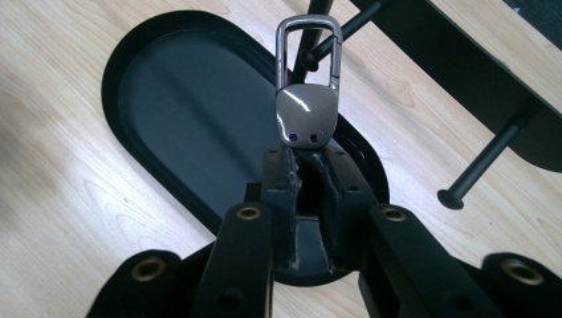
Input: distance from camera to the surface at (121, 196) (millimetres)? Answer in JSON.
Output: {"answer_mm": 272}
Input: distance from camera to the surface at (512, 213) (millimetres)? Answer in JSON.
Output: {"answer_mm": 297}
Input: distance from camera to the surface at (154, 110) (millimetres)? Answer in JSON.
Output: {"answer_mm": 283}
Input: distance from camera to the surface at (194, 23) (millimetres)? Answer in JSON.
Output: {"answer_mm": 289}
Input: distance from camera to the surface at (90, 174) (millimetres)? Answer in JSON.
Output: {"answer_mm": 273}
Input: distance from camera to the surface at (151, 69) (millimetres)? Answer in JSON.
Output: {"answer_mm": 287}
